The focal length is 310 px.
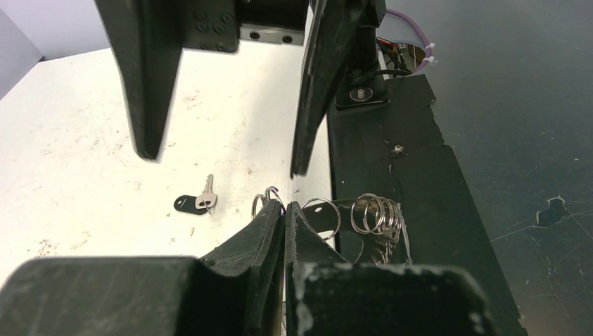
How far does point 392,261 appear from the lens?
273 millimetres

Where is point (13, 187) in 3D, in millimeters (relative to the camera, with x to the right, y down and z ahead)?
(-426, 30, 451)

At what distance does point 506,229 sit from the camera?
0.270m

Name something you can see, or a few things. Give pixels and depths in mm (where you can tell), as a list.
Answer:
- keyring (378,213)
- black base plate (421,210): 299 mm
- black tag (187,205): 360 mm
- silvery key (207,196): 362 mm

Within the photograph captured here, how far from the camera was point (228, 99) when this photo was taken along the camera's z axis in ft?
1.579

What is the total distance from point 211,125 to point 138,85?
1.049ft

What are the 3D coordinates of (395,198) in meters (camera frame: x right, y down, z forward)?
(0.102, 0.032, 0.312)

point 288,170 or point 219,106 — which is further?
point 219,106

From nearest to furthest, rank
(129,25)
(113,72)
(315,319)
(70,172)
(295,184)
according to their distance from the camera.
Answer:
(315,319)
(129,25)
(295,184)
(70,172)
(113,72)

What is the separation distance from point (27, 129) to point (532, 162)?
0.778m

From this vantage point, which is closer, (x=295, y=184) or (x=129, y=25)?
(x=129, y=25)

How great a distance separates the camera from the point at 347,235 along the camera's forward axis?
298 millimetres

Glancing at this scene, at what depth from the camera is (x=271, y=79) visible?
49.3 cm

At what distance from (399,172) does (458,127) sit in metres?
0.096

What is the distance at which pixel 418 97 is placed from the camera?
1.304ft

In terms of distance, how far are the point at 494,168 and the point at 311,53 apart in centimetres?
26.7

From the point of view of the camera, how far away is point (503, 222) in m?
0.275

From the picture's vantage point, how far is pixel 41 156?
0.489 m
